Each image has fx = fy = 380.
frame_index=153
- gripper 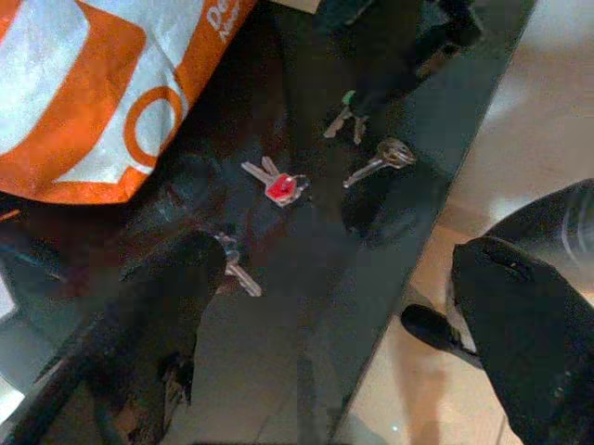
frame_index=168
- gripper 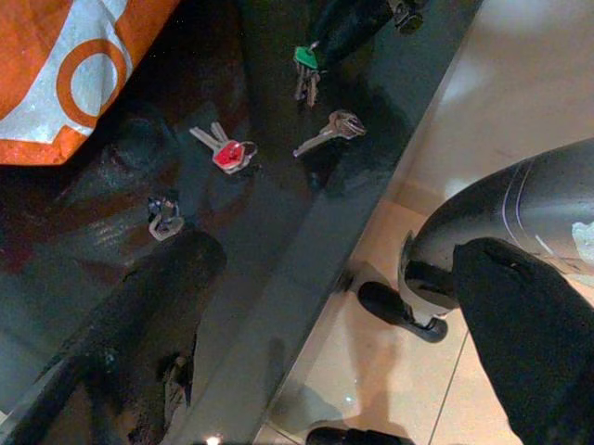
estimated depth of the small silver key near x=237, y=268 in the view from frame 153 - 0.258m
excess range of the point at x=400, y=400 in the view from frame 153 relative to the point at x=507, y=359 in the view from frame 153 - 0.651m
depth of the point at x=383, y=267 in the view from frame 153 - 0.245m
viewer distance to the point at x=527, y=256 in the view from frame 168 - 0.084m
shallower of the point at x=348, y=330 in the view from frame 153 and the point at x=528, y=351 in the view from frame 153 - The point at x=528, y=351 in the view from frame 153
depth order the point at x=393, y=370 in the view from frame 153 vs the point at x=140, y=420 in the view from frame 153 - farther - The point at x=393, y=370 in the view from frame 153
